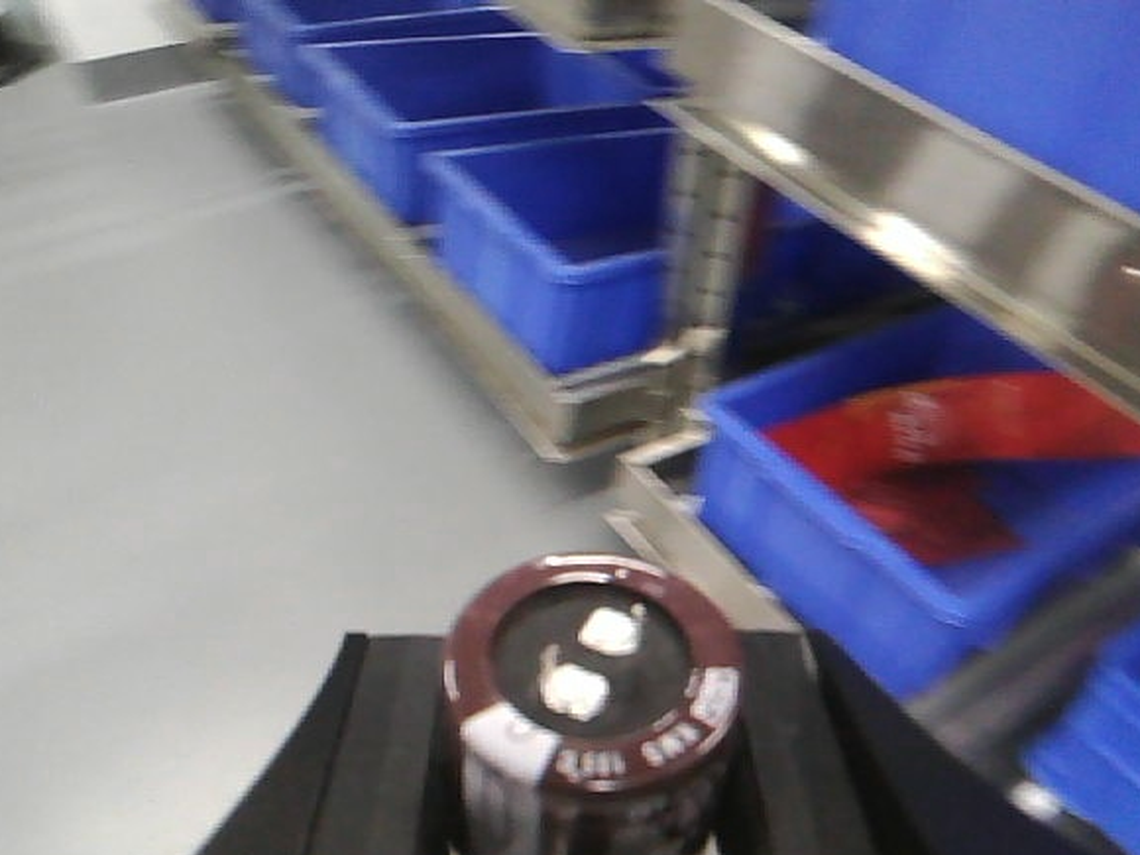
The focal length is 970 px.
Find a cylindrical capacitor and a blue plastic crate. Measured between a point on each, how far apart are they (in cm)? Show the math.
Cylindrical capacitor: at (590, 667), depth ≈ 10.6 cm
Blue plastic crate: at (551, 225), depth ≈ 165.0 cm
Difference across the image ≈ 39.3 cm
Depth difference = 165.0 - 10.6 = 154.4 cm
Straight-line distance = √(difference across the image² + depth difference²) = √(39.3² + 154.4²) = 159.3 cm
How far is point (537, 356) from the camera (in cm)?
135.3
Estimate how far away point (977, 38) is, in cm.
66.0
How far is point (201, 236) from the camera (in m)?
2.018
